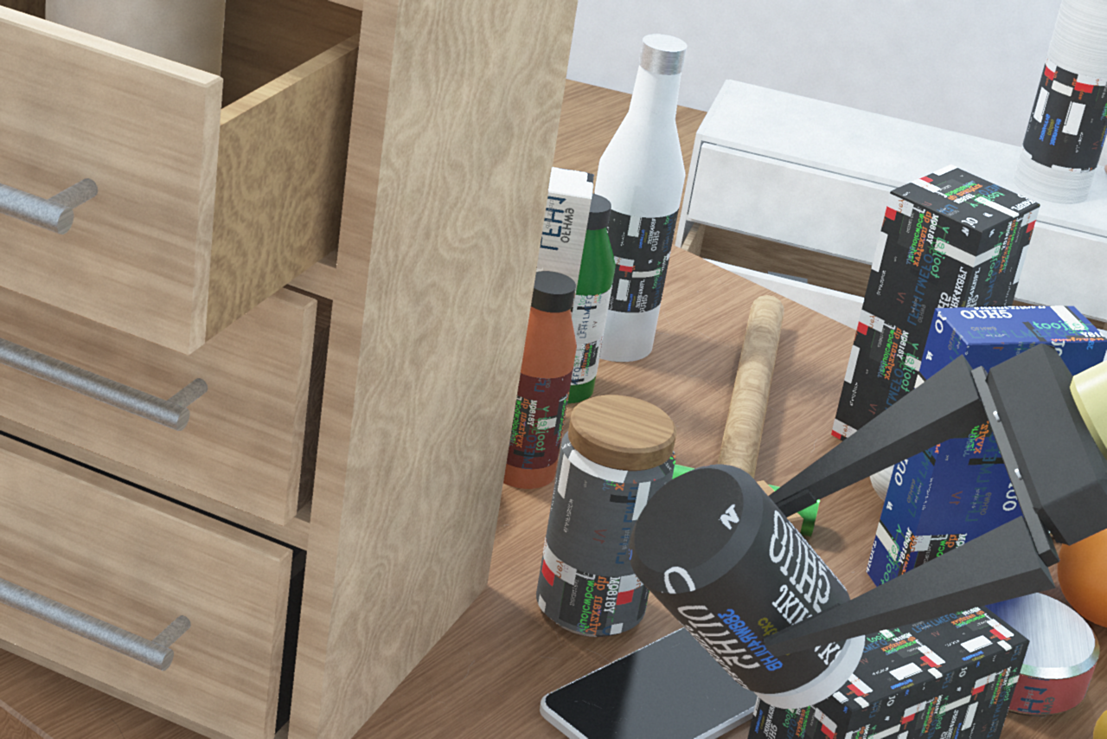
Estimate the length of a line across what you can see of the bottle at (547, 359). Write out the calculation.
Real size ≈ 14.3 cm
Opposite edges: (528, 488), (561, 274)
Size in pixels = √((561 - 528)² + (488 - 274)²) = 217 px
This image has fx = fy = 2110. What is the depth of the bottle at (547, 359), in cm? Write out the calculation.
Depth = focal length × real size / size in pixels = 2110 × 14.3 / 217 = 139.0 cm
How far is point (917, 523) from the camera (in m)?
1.253
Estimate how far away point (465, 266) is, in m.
1.043
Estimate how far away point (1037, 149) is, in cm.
240.1
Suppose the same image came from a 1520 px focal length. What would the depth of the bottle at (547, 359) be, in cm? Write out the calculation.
Depth = focal length × real size / size in pixels = 1520 × 14.3 / 217 = 100.2 cm
